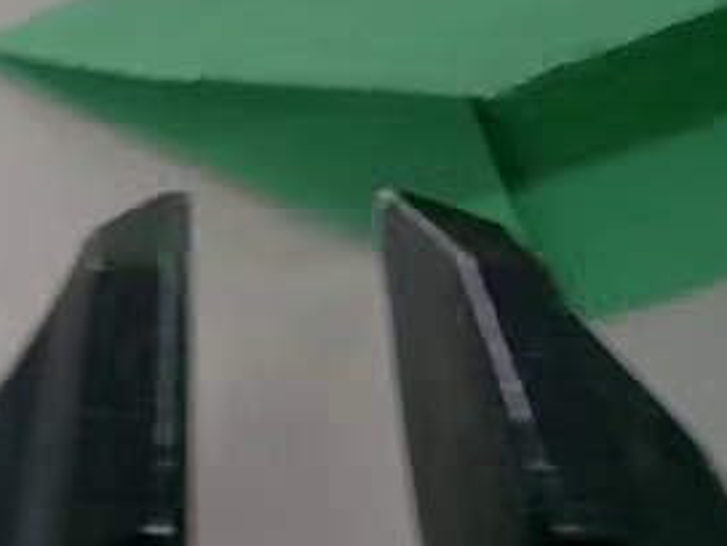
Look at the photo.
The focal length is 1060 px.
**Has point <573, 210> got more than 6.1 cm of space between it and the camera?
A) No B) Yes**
B)

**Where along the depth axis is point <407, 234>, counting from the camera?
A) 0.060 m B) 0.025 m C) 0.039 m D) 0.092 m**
D)

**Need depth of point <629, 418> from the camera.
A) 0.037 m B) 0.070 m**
B)

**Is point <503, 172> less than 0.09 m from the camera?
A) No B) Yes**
A)

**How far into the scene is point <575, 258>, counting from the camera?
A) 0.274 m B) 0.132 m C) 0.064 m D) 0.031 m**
B)

